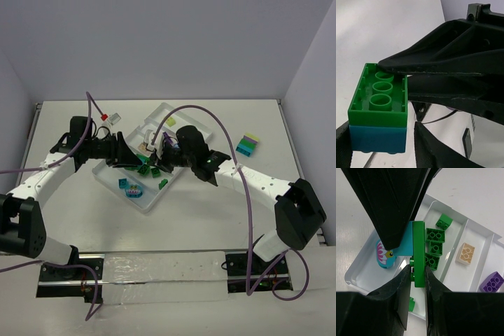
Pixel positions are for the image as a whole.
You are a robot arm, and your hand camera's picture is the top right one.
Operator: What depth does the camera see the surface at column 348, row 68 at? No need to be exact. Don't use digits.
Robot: Thirty-seven centimetres
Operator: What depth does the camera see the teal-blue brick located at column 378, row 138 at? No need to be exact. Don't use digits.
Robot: Twelve centimetres
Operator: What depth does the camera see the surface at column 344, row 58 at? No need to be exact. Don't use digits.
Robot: Thirty-seven centimetres
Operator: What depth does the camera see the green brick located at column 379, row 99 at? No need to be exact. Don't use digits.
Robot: Thirteen centimetres
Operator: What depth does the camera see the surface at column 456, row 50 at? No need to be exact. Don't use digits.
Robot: Seventeen centimetres
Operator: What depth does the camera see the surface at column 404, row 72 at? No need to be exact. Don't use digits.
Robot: Sixteen centimetres
